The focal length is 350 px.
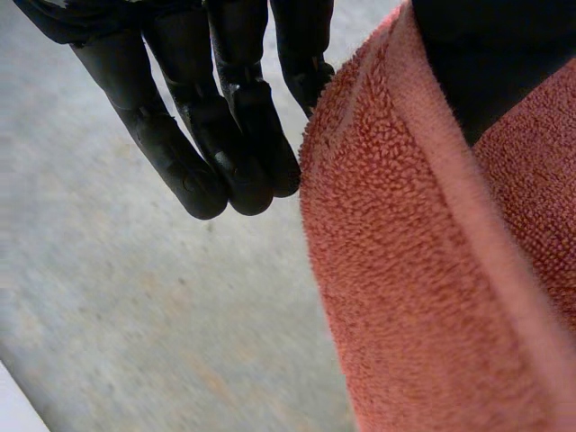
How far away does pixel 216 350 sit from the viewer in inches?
20.31

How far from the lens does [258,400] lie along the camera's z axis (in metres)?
0.491

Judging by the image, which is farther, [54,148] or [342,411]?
[54,148]

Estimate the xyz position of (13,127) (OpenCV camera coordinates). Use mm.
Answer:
(-549, -183, 697)

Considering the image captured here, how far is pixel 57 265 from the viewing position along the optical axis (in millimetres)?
584

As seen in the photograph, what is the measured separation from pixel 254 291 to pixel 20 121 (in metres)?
0.595

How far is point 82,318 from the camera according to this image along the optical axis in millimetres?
550

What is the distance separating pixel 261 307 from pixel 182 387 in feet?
0.521

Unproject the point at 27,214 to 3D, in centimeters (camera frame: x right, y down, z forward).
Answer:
(-46.6, -0.8, 62.4)

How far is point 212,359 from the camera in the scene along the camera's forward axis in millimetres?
513

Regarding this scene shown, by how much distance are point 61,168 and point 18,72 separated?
0.276 metres

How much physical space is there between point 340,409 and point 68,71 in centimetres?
80.9

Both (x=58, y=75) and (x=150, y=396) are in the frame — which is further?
(x=58, y=75)

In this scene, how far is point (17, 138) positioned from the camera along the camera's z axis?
2.252 feet

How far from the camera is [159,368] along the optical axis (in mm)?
515

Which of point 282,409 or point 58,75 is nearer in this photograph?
point 282,409

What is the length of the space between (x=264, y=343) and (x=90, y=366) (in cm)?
26.4

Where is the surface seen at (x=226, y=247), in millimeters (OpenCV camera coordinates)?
(-100, 45, 564)

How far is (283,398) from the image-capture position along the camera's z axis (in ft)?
1.603

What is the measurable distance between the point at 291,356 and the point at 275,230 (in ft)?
0.624

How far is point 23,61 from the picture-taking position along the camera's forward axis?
0.743 m
